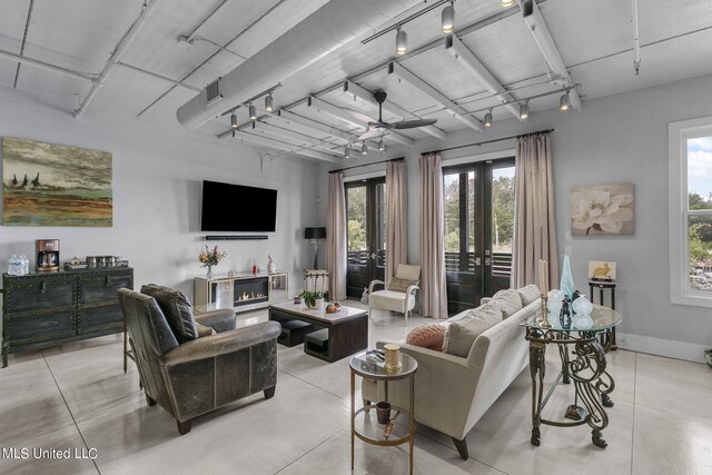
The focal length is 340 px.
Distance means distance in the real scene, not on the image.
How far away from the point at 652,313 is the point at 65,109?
26.6ft

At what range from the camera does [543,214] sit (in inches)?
189

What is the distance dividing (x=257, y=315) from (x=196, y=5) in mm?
4722

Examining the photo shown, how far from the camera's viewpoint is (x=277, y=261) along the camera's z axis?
7266 mm

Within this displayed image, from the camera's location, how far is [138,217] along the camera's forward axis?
5.30 m

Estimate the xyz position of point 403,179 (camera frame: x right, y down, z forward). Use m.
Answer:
(0.90, -1.10, 6.36)

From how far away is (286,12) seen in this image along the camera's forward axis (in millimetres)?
2775

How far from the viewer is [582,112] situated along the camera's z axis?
4.58m

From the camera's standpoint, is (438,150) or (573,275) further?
(438,150)

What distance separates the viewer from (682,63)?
11.7ft

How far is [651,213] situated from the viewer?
4.14 metres

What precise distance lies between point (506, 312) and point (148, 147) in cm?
568

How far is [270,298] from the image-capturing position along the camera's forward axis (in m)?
6.66

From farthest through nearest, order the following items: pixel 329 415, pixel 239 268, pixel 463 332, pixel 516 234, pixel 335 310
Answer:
pixel 239 268 → pixel 516 234 → pixel 335 310 → pixel 329 415 → pixel 463 332

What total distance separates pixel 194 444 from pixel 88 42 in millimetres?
3644

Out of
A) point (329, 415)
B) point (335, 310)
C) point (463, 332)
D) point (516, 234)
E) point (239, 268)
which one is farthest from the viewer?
point (239, 268)

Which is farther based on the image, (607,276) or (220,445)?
(607,276)

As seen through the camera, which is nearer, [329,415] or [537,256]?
[329,415]

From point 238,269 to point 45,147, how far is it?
335 centimetres

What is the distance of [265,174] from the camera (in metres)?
7.05

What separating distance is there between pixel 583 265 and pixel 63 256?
7.15 metres

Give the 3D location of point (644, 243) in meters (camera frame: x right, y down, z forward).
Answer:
(3.60, 0.07, 4.19)

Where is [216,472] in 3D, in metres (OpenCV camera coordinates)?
(-0.86, 1.45, 2.08)
